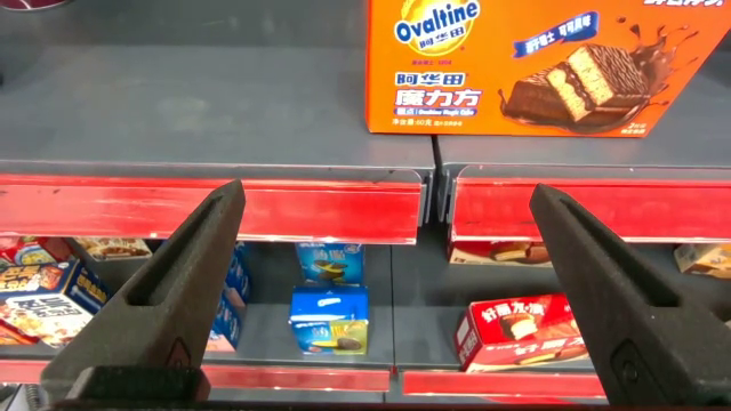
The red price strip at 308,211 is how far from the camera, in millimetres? 228 mm
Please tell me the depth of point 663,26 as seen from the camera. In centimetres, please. 17.8 cm
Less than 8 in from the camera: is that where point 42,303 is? no
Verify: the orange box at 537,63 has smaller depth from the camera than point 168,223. yes
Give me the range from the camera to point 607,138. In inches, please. 9.1 in
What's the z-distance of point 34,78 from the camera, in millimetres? 290 mm
